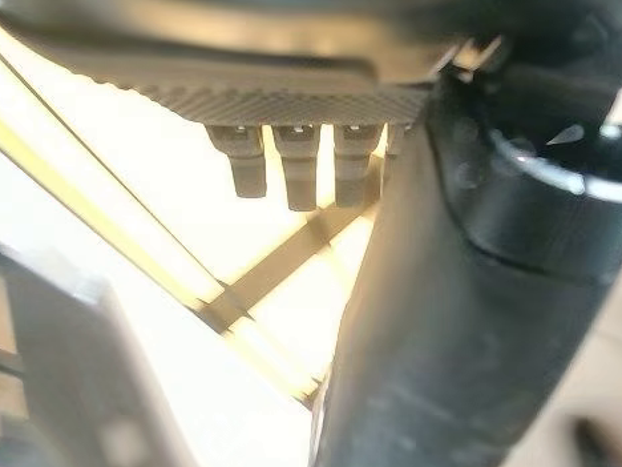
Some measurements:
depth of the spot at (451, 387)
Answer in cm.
6.2
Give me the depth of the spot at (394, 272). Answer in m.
0.061
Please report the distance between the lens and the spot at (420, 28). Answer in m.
0.048
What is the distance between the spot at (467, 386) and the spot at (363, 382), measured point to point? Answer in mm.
18
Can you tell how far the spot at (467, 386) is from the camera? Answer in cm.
6.1
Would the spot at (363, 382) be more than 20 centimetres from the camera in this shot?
no
